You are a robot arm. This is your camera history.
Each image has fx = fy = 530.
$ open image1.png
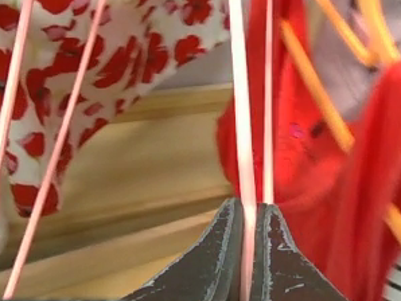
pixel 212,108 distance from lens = 0.906 m
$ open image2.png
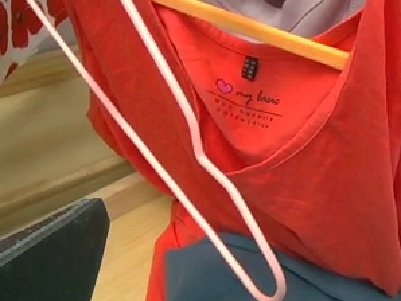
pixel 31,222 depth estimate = 0.641 m
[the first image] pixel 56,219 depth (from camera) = 0.679 m
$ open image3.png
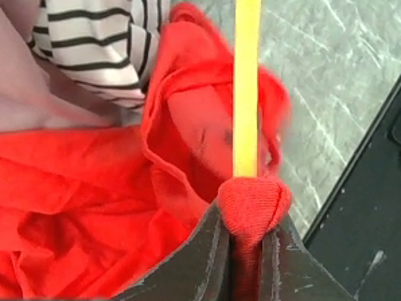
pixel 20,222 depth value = 0.388 m
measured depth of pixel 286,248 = 0.104 m
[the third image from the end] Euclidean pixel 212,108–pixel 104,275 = 0.358 m
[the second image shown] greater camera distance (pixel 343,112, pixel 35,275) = pixel 343,112
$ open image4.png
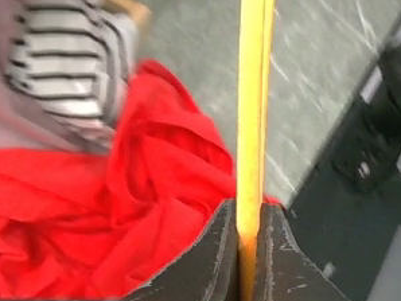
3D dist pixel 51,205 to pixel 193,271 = 0.395 m
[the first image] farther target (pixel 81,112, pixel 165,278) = pixel 81,112
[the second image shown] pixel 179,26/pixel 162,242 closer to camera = pixel 179,26
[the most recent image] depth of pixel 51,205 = 0.469 m
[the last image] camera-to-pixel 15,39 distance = 0.450 m
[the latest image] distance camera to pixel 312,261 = 0.540 m
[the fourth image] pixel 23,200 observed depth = 0.457 m
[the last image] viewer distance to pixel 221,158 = 0.544 m
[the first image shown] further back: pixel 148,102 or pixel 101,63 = pixel 148,102
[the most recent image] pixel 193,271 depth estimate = 0.095 m
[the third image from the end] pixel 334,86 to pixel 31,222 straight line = 0.446 m
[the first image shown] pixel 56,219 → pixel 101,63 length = 0.252 m
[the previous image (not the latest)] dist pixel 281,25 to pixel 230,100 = 0.137 m
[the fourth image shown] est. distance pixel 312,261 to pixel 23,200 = 0.284 m
